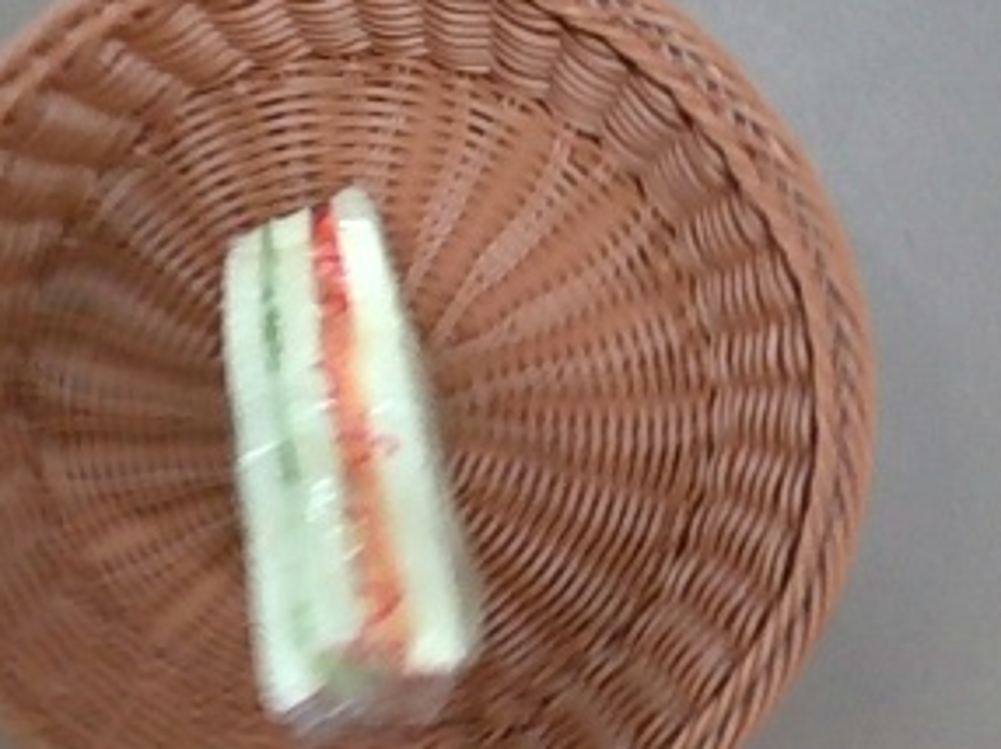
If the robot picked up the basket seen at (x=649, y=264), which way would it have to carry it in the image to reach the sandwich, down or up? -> down
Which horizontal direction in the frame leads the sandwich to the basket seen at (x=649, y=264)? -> right
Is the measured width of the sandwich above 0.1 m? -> no
